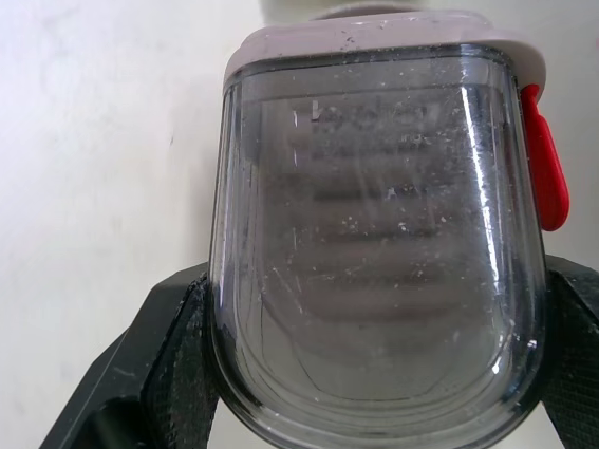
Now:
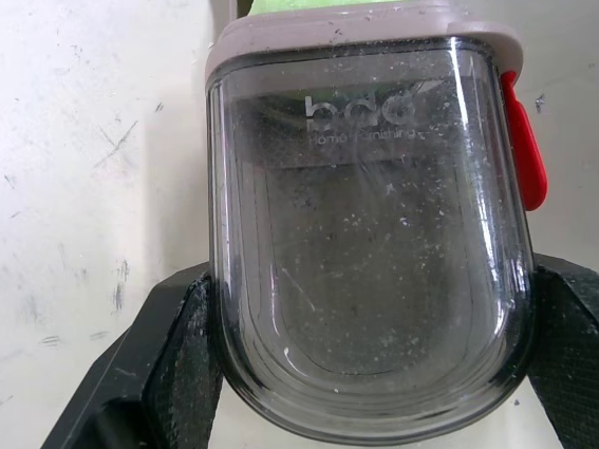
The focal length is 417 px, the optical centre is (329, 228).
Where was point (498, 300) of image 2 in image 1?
moved
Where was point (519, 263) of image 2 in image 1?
moved
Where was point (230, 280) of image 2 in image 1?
moved
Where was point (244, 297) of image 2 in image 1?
moved
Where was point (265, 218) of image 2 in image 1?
moved
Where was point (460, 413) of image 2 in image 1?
moved
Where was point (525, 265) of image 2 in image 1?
moved
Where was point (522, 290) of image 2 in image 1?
moved
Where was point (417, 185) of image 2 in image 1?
moved
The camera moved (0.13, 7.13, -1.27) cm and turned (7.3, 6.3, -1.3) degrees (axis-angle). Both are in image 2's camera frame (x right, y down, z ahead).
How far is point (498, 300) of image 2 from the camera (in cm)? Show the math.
Same point in image 1: it moved, so can't triangulate
Estimated depth ≈ 7.6 cm
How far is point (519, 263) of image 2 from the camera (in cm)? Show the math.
Same point in image 1: it moved, so can't triangulate
Estimated depth ≈ 7.9 cm
